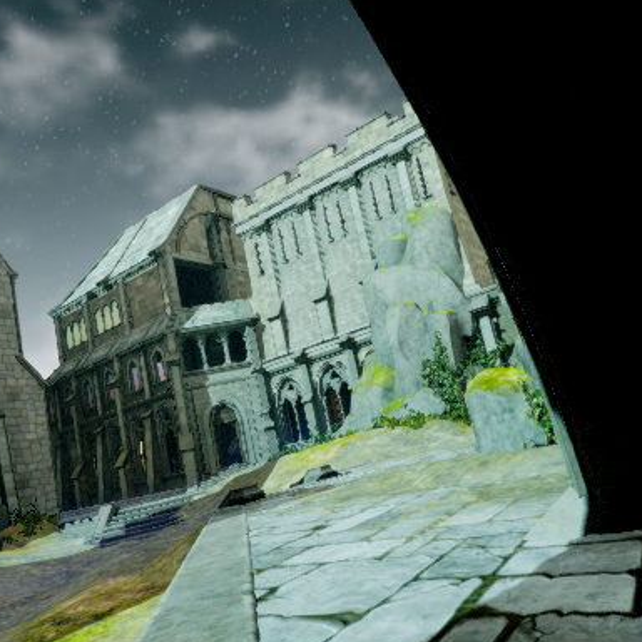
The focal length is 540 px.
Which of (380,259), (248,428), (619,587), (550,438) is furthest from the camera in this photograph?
(248,428)

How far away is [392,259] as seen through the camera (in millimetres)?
26863

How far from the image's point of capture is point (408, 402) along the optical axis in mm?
23437

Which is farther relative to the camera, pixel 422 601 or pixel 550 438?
pixel 550 438

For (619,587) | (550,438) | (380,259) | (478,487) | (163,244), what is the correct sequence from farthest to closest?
(163,244) > (380,259) > (550,438) > (478,487) > (619,587)

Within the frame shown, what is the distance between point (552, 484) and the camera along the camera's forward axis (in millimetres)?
5500

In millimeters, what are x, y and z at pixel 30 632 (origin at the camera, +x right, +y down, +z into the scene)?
(-4613, 4993, 8486)

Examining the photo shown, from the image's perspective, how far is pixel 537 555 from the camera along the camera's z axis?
308 centimetres

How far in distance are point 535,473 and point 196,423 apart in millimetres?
26761

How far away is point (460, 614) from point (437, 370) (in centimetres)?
2108

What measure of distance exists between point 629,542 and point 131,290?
36742mm

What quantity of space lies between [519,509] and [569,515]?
1184mm

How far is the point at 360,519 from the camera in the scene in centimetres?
606

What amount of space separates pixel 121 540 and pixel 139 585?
11294 millimetres

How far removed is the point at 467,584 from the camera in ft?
9.41

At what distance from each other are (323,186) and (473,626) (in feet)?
98.2

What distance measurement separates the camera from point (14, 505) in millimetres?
26405

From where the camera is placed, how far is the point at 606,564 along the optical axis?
2661mm

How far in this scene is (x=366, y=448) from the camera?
19574mm

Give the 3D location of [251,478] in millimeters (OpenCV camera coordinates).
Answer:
(-2855, 6635, 22124)

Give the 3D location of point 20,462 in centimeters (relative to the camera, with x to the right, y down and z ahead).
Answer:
(-1572, 751, 2859)

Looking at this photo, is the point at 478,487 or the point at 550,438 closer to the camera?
the point at 478,487

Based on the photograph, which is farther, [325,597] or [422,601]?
[325,597]
